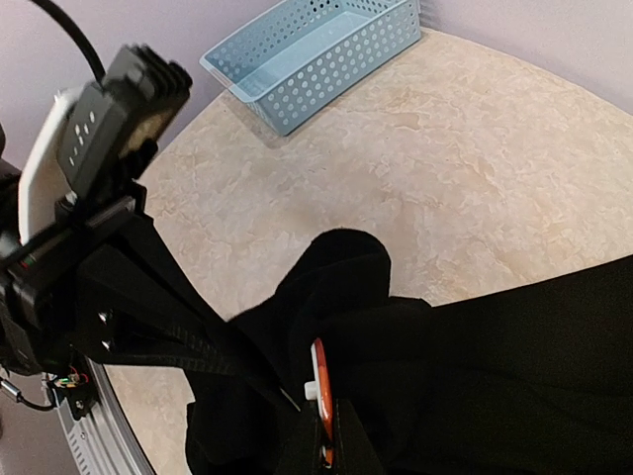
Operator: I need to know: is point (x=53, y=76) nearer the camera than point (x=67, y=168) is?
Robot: no
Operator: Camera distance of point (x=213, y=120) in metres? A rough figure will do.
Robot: About 0.51 meters.
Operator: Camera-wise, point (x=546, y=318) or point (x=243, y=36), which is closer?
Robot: Point (x=546, y=318) is closest.
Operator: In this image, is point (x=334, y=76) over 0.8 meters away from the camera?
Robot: no
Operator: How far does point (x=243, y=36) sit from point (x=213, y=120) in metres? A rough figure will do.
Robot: Somewhere around 0.15 meters.
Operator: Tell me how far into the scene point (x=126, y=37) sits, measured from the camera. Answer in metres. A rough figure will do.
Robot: Point (x=126, y=37) sits about 0.41 meters away.
